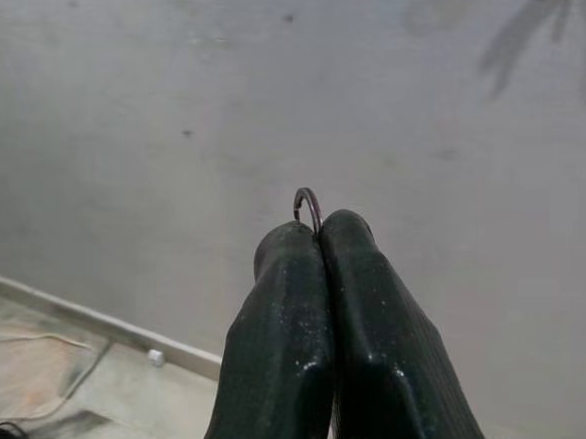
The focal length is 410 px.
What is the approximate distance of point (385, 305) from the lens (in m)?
0.062

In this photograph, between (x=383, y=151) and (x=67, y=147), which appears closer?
(x=383, y=151)

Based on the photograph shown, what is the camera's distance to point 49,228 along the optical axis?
3.015 feet

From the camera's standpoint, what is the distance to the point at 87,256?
91.8 cm

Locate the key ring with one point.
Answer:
[307, 204]

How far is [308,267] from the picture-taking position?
7.1 centimetres

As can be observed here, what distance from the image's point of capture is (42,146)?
0.836 m

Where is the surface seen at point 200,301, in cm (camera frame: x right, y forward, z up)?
(-19.5, 84.9, -17.4)

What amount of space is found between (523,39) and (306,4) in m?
0.244

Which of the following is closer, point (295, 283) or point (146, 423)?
point (295, 283)

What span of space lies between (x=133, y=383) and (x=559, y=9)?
3.417 feet

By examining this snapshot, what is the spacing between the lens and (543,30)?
416 millimetres

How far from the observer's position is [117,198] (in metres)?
0.824

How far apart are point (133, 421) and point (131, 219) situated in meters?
0.455

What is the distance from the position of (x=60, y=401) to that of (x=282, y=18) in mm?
949

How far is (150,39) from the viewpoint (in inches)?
23.77

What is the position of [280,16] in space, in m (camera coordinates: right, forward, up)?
(-0.015, 0.510, 0.256)

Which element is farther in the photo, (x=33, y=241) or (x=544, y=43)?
(x=33, y=241)
